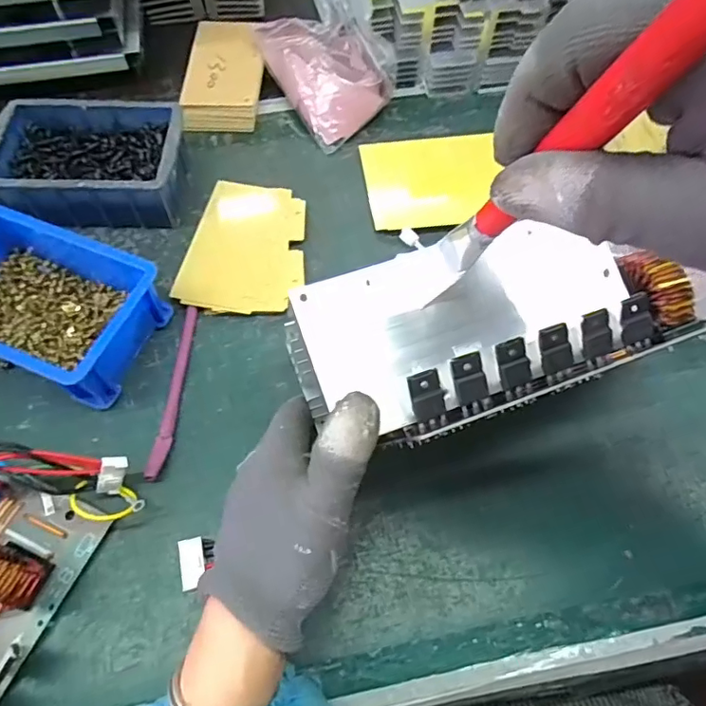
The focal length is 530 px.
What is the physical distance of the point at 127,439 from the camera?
14.21 inches

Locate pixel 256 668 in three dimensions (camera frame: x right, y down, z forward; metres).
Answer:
(-0.042, 0.138, 0.231)

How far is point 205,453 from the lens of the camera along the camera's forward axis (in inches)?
14.15

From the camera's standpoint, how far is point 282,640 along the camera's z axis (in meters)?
0.232

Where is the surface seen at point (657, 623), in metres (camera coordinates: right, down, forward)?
(0.178, 0.159, 0.310)

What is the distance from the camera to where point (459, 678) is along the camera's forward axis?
30.0 cm

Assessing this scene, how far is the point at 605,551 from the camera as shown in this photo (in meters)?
0.333

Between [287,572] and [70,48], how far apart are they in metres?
0.530

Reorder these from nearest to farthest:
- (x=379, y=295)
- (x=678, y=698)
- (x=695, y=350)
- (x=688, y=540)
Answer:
(x=379, y=295) → (x=688, y=540) → (x=695, y=350) → (x=678, y=698)

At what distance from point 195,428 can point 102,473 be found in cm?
6.6

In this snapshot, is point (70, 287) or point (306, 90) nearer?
point (70, 287)

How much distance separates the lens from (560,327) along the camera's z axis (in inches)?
10.11

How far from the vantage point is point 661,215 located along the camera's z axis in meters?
0.138

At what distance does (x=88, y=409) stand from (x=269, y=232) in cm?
18.9

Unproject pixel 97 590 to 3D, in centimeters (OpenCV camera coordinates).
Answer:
(-15.2, 14.2, 31.6)

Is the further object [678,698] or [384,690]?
[678,698]

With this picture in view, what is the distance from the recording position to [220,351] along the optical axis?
15.36 inches

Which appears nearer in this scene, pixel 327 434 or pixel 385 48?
pixel 327 434

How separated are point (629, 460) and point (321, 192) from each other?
12.52 inches

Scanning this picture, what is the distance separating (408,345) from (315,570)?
0.113 metres

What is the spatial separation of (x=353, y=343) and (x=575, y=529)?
0.203 m

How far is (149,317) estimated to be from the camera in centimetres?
38.3

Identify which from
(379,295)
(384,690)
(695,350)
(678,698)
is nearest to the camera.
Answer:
(379,295)
